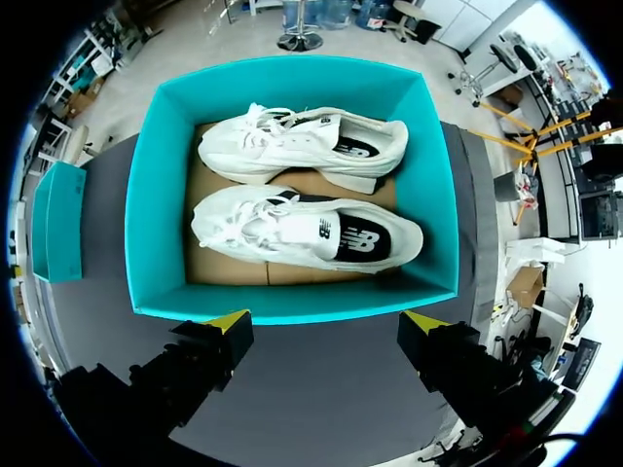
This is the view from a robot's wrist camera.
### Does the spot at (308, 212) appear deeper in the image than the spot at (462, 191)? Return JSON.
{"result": false}

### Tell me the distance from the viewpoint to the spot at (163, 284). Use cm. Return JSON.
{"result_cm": 20.6}

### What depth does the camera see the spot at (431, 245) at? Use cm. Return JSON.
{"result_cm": 23.2}

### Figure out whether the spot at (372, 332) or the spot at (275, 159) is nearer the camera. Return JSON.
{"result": "spot at (275, 159)"}

